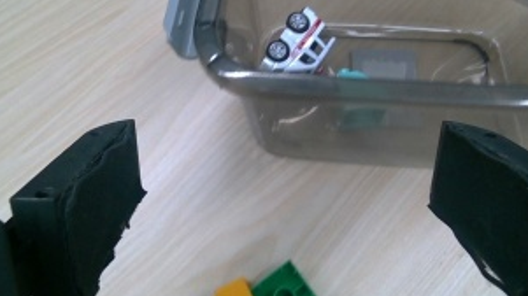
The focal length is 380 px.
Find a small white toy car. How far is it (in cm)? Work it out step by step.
Location: (297, 51)
Endpoints: (282, 37), (324, 58)
Span in pixels = sqrt((324 - 282)**2 + (58 - 37)**2) = 47 px
True span ~ 3.5 cm
Depth = focal length * true span / span in pixels = 380 * 3.5 / 47 = 28.3 cm
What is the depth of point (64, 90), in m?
0.322
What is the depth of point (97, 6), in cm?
36.3
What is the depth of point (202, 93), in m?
0.311
